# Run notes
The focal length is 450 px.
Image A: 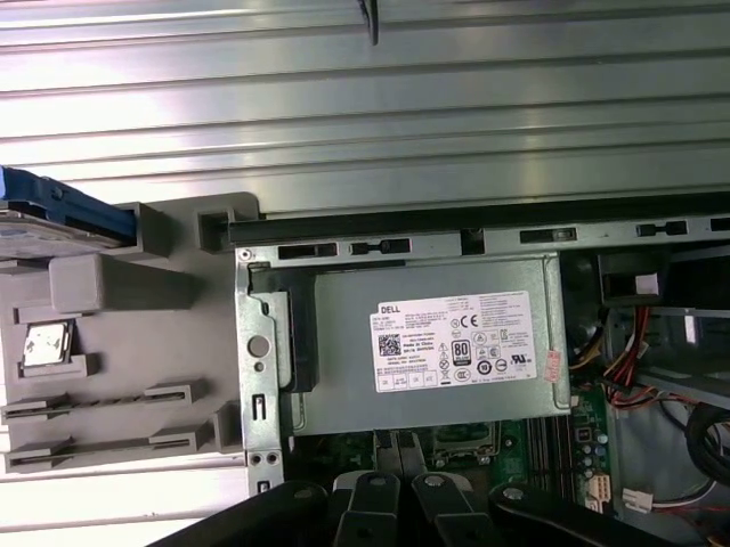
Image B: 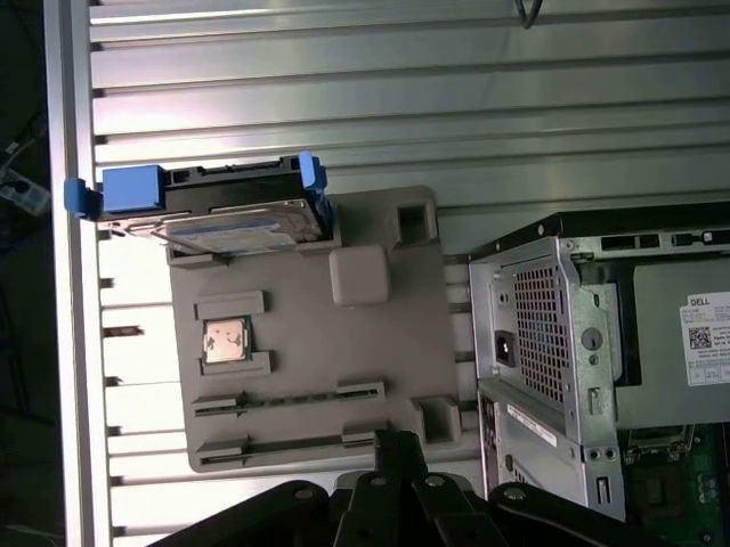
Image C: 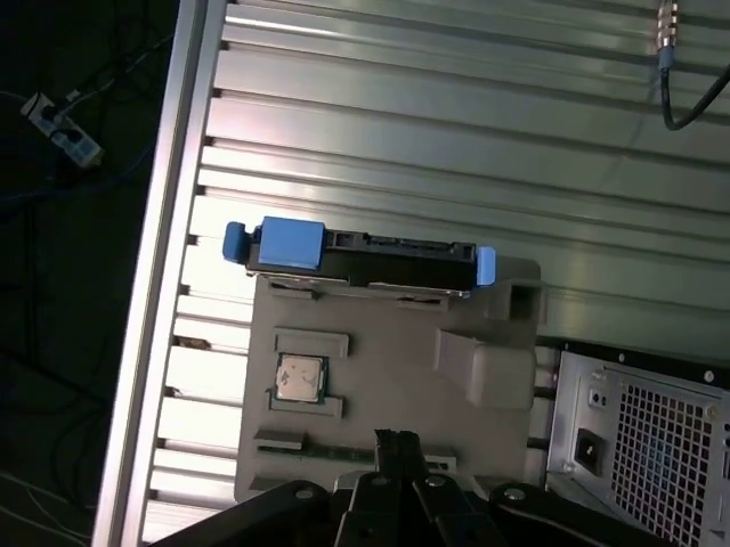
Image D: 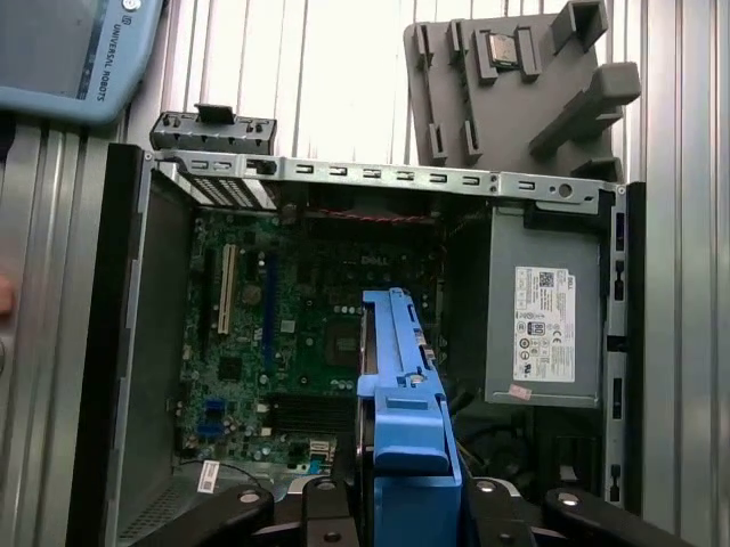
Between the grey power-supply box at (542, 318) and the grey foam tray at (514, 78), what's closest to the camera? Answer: grey power-supply box
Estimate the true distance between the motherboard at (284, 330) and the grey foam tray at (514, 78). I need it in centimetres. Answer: 35.8
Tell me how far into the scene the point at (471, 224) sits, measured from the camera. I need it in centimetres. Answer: 36.5
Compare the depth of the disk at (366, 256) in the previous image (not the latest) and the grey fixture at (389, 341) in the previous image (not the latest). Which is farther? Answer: grey fixture
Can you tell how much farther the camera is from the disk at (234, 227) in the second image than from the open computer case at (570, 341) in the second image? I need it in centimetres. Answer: 5.5
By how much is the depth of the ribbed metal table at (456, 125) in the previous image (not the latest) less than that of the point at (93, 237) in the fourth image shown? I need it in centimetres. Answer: 9.6
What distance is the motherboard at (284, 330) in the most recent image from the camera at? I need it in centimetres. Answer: 43.5
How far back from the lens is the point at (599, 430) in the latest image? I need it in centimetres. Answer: 30.1
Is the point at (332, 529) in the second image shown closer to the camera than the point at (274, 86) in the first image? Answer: Yes.
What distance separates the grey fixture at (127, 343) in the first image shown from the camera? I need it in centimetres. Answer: 36.3
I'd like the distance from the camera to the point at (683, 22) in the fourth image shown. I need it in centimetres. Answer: 50.4
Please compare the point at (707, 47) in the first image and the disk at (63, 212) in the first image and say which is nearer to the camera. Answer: disk at (63, 212) in the first image
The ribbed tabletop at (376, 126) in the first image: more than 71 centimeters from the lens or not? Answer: No.
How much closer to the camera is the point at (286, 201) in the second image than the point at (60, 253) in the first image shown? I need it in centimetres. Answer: 11.8
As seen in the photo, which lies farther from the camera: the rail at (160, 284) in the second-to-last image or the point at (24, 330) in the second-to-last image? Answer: point at (24, 330) in the second-to-last image
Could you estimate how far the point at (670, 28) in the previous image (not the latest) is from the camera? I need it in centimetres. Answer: 36.0
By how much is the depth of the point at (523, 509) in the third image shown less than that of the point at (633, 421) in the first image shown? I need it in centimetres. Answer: 27.0
